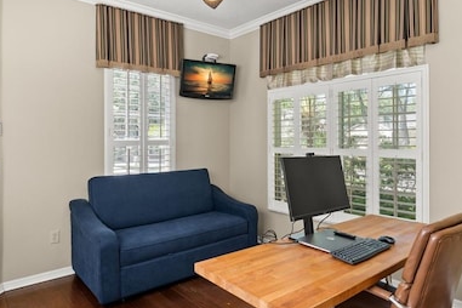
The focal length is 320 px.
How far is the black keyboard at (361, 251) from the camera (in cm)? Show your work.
Endpoints: (340, 261), (388, 241)
True size ≈ 27.2 cm
Size in pixels = √((388 − 340)² + (261 − 241)²) = 52 px
Depth = focal length × true size ÷ size in pixels = 320 × 27.2 ÷ 52 = 167.4 cm
